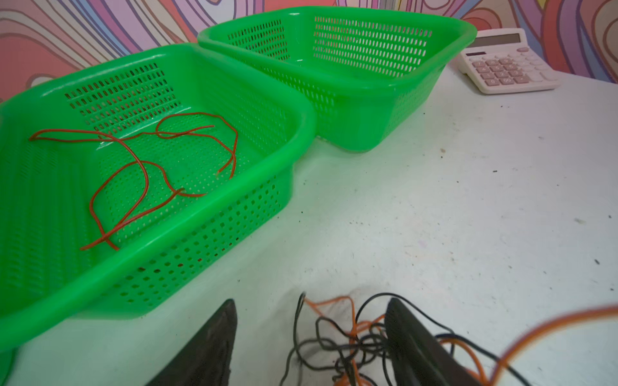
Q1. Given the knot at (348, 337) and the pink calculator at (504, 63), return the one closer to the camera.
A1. The knot is closer to the camera.

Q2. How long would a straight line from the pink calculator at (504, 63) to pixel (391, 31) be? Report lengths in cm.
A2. Around 20.1cm.

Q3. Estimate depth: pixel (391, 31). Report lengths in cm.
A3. It's 36.4cm away.

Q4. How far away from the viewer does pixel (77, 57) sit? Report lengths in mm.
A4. I'd estimate 330mm.

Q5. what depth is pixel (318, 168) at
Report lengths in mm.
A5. 281mm, roughly.

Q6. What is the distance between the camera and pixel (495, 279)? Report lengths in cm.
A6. The depth is 18.1cm.

